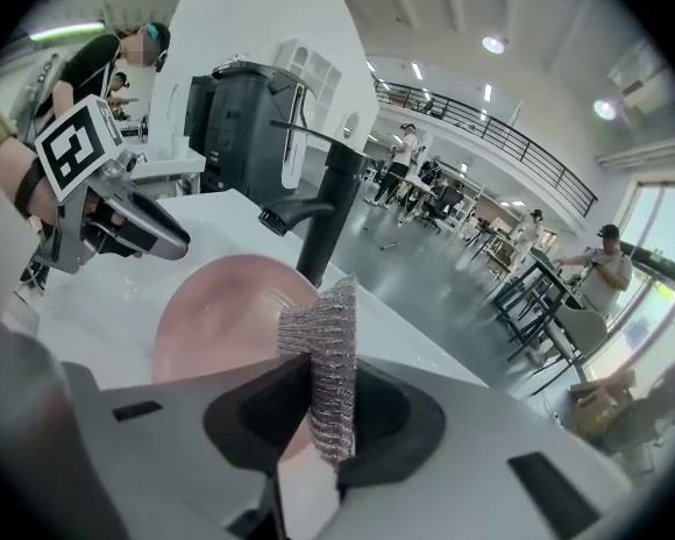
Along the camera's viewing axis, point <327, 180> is 16.2 cm out.
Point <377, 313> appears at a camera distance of 24.1 cm.
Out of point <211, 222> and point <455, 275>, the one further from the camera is point <455, 275>.
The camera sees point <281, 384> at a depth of 7.0 cm.
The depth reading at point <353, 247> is 153.7 cm.
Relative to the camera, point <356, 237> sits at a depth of 171.3 cm.
